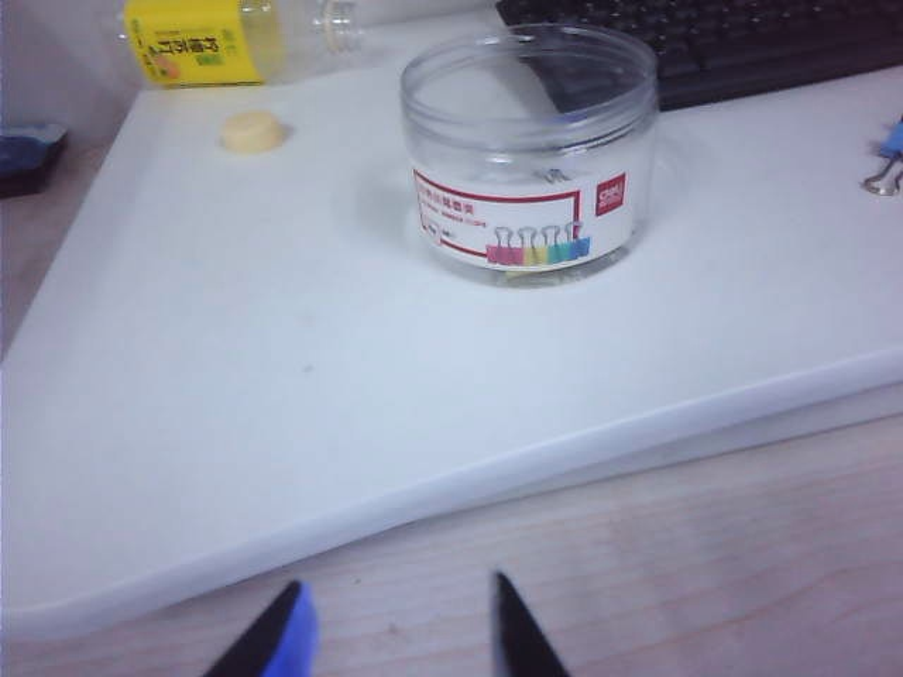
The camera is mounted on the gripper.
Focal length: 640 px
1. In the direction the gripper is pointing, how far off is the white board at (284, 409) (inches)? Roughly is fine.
5
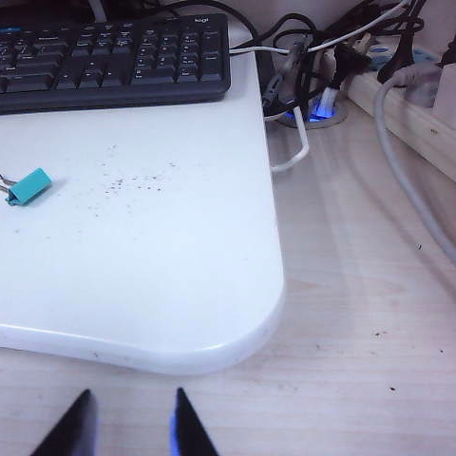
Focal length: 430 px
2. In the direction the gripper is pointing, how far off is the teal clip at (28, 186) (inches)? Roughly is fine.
7
